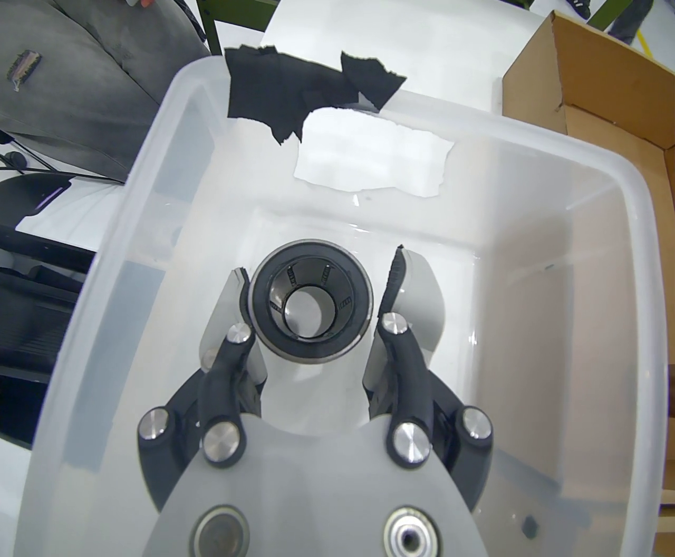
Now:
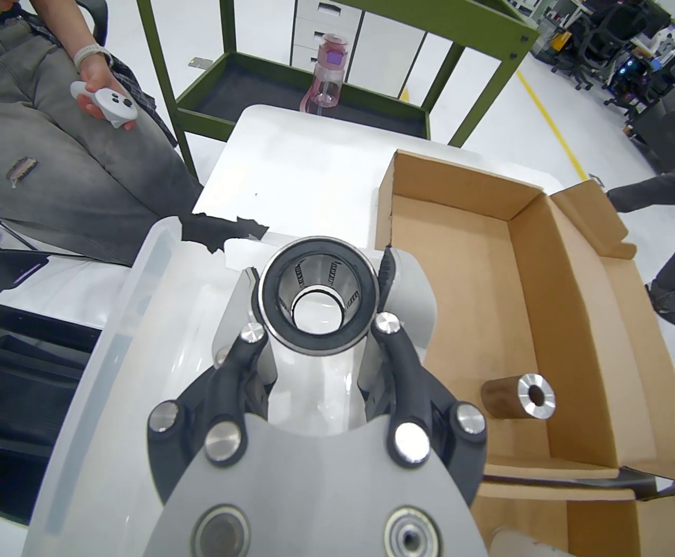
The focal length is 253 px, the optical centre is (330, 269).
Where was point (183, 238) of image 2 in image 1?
[231, 112]
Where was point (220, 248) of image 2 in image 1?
[296, 132]
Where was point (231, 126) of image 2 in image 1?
[273, 5]
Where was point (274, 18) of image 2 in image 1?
out of view
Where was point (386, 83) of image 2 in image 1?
out of view
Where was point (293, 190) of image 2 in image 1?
hidden
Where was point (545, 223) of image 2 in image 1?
out of view
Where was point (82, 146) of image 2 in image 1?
[93, 37]
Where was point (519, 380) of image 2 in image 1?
out of view
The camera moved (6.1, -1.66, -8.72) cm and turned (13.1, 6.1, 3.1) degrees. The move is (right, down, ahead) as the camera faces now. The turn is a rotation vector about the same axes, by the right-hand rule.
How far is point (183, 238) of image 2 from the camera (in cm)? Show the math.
Same point in image 1: (231, 112)
Lens distortion: small
With the camera's turn undone = (231, 112) rotated by (-13.1, -6.1, -3.1) degrees = (204, 184)
Parallax in y = 184 - 238 = -54 px
Pixels from centre = 184 - 269 = -85 px
Depth = (focal length * move down - pixels from centre * move ahead) / parallax = (253 * (-1.66) - (-85) * (-8.72)) / (-54) = (-419.98 - 741.2) / (-54) = -1161.18 / (-54) = 21.5 cm
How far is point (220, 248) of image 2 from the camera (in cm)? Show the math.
Same point in image 1: (296, 132)
Lens distortion: small
With the camera's turn undone = (296, 132) rotated by (-13.1, -6.1, -3.1) degrees = (267, 200)
Parallax in y = 200 - 248 = -48 px
Pixels from centre = 200 - 269 = -69 px
Depth = (focal length * move down - pixels from centre * move ahead) / parallax = (253 * (-1.66) - (-69) * (-8.72)) / (-48) = (-419.98 - 601.68) / (-48) = -1021.66 / (-48) = 21.3 cm
